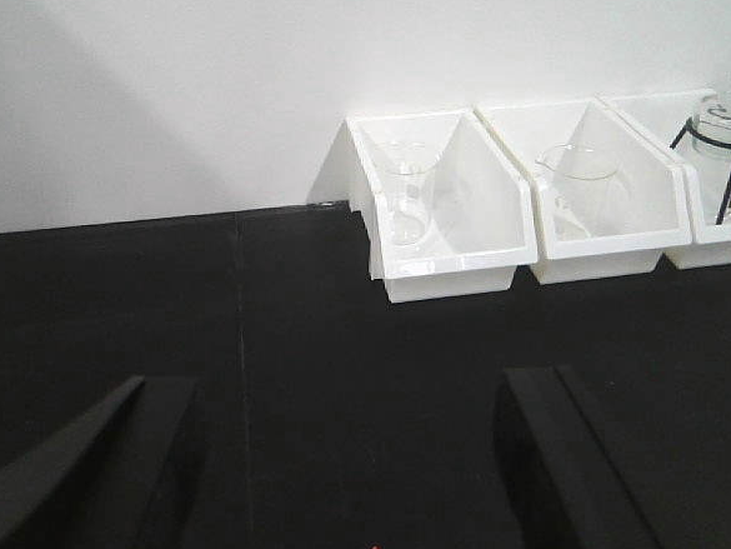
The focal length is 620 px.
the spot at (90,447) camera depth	3.4 inches
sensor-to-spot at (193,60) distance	25.2 inches
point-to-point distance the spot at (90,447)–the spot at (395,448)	16.9 inches
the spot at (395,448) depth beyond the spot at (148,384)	15.3 inches
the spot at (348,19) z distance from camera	25.4 inches
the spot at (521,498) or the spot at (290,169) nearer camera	the spot at (521,498)
